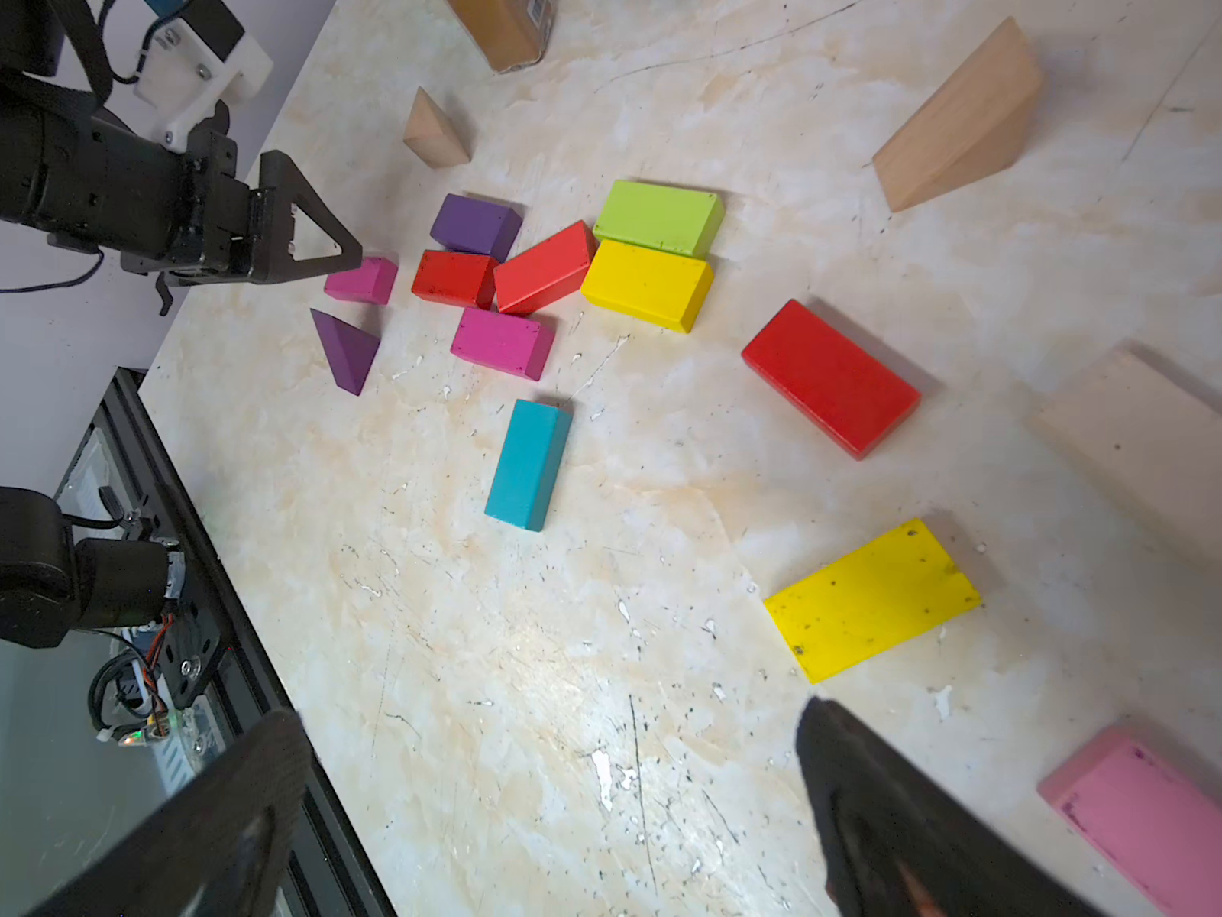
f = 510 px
Between the pink block seen at (503, 341) and the yellow block seen at (896, 587), the one closer to the camera is the yellow block.
The real-world length of the red block seen at (845, 390) comes to approximately 6.2 centimetres.
In camera coordinates, the red block seen at (845, 390) has a depth of 20.0 centimetres.
